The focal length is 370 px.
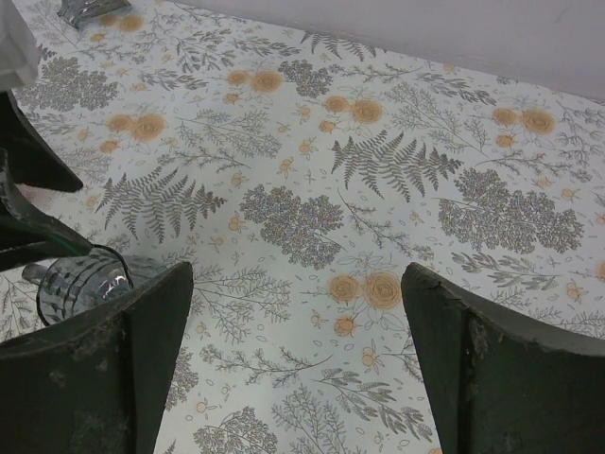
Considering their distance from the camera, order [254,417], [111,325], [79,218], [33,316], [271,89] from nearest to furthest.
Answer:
[111,325] < [254,417] < [33,316] < [79,218] < [271,89]

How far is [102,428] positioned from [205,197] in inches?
14.77

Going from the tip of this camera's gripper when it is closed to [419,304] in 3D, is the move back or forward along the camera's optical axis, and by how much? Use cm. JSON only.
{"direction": "back", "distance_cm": 2.1}

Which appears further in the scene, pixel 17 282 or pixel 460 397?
pixel 17 282

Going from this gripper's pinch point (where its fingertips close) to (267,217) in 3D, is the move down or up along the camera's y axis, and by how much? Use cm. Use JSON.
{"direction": "up", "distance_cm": 3.0}

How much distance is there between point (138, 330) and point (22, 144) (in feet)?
0.78

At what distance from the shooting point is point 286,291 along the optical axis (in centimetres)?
38.8

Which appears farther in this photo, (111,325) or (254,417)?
(254,417)

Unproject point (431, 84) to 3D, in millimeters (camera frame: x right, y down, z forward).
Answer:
(176, -194, 497)

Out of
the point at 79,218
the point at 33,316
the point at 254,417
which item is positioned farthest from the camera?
the point at 79,218

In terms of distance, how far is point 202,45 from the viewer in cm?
55.2

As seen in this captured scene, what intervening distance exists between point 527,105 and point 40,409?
567 millimetres

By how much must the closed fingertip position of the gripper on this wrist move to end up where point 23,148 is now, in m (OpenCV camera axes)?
(-0.197, -0.074, 0.113)

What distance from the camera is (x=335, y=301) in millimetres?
381

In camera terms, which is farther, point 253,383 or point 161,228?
point 161,228

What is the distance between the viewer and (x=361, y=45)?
535mm

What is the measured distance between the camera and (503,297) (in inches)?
14.75

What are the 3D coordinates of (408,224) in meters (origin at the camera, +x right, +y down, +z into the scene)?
(0.120, -0.004, 0.413)

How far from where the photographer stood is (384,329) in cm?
36.7

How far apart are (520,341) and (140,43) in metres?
0.64

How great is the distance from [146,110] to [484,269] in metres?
0.47

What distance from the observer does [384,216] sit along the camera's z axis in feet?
1.38

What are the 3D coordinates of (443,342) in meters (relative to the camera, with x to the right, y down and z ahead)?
(0.042, 0.033, 0.107)

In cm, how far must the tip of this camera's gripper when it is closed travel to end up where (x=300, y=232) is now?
26.7

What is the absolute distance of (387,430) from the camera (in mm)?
330

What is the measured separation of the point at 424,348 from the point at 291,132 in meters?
0.39

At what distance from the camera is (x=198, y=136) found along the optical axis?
0.48 meters
